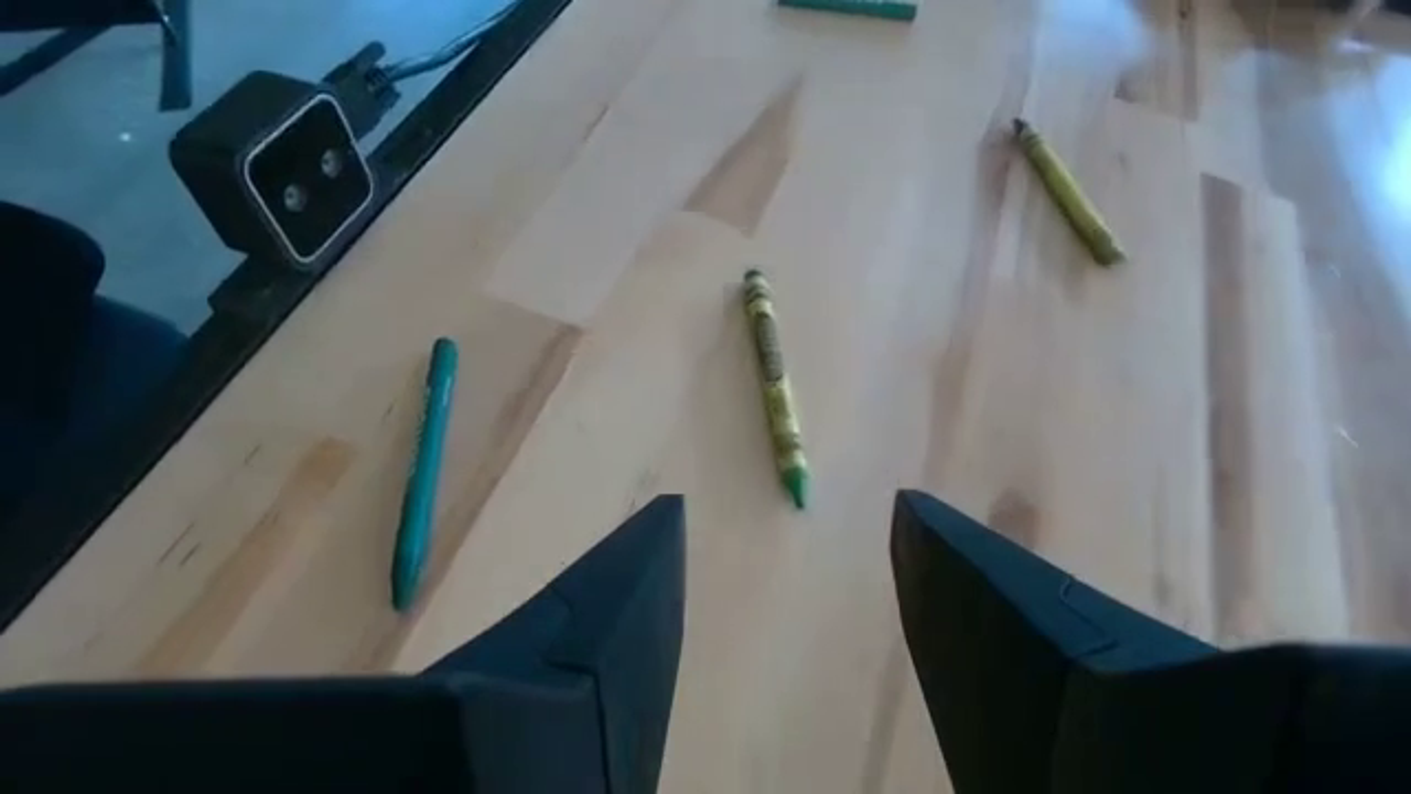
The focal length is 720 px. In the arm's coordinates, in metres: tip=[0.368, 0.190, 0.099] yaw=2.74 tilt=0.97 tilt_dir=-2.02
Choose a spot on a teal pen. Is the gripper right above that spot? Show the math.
Teal pen: pixel (419, 462)
Spot straight below the gripper: (730, 685)
Offset right in the picture ≈ -0.092 m
Offset up in the picture ≈ 0.059 m
Picture right, in the arm's axes = (cos(yaw), sin(yaw)) = (cos(2.74), sin(2.74)) = (-0.920, 0.391)
Picture up, in the arm's axes = (-sin(yaw), cos(yaw)) = (-0.391, -0.920)
Move = offset right × picture right + offset up × picture up = -0.092 × (-0.920, 0.391) + 0.059 × (-0.391, -0.920) = (0.062, -0.090) m
New position = tip + move = (0.368, 0.190) + (0.062, -0.090) = (0.430, 0.100) m
Distance to move = √(0.062² + (-0.090)²) = 0.109 m
Lined up (within 0.02 m)? 0.109 ≥ 0.02, so no
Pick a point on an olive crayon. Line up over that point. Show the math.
Olive crayon: pixel (774, 384)
Spot straight below the gripper: (730, 685)
Offset right in the picture ≈ 0.015 m
Offset up in the picture ≈ 0.093 m
Picture right, in the arm's axes = (cos(yaw), sin(yaw)) = (cos(2.74), sin(2.74)) = (-0.920, 0.391)
Picture up, in the arm's axes = (-sin(yaw), cos(yaw)) = (-0.391, -0.920)
Move = offset right × picture right + offset up × picture up = 0.015 × (-0.920, 0.391) + 0.093 × (-0.391, -0.920) = (-0.050, -0.080) m
New position = tip + move = (0.368, 0.190) + (-0.050, -0.080) = (0.318, 0.110) m
Distance to move = √((-0.050)² + (-0.080)²) = 0.094 m
Already lined up (within 0.02 m)? 0.094 ≥ 0.02, so no
